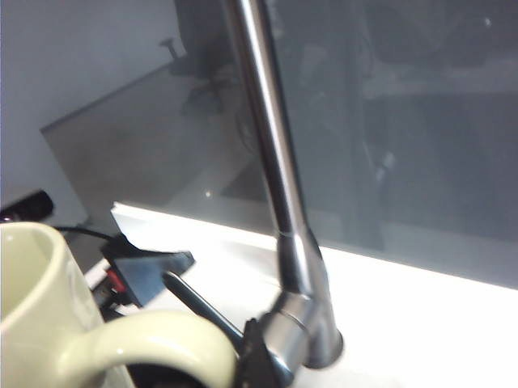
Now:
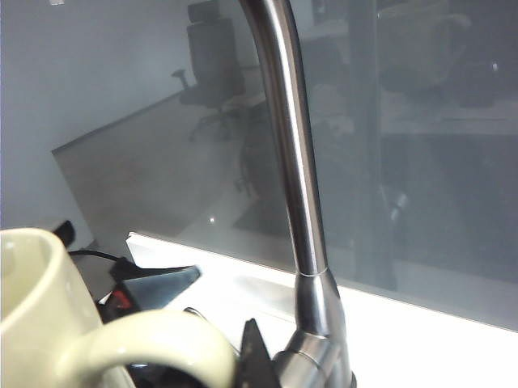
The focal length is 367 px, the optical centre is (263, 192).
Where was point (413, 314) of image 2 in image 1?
[397, 272]
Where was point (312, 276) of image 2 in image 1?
[292, 236]
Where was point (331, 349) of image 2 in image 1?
[315, 309]
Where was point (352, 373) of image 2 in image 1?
[339, 333]
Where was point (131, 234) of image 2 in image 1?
[115, 203]
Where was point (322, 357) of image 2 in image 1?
[306, 317]
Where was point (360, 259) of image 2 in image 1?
[344, 219]
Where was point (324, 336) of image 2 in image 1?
[307, 296]
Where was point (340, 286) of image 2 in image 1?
[323, 246]
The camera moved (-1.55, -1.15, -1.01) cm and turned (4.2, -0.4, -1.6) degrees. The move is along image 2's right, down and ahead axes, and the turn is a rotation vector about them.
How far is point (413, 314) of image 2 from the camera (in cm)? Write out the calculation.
In image 1: (397, 272)
Lens distortion: small
Corrected for the turn = (397, 272) rotated by (-4.2, 0.4, 1.6) degrees = (400, 305)
Parallax in x = 400 - 413 = -13 px
Pixels from centre = 400 - 263 = 137 px
Depth = (focal length · move right - pixels from centre · move ahead) / parallax = (367 · (-1.55) - 137 · (-1.01)) / (-13) = (-568.85 - (-138.37)) / (-13) = -430.48 / (-13) = 33.1 cm
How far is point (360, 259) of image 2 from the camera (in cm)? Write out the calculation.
In image 1: (344, 219)
Lens distortion: small
Corrected for the turn = (344, 219) rotated by (-4.2, 0.4, 1.6) degrees = (346, 249)
Parallax in x = 346 - 360 = -14 px
Pixels from centre = 346 - 263 = 83 px
Depth = (focal length · move right - pixels from centre · move ahead) / parallax = (367 · (-1.55) - 83 · (-1.01)) / (-14) = (-568.85 - (-83.83)) / (-14) = -485.02 / (-14) = 34.6 cm
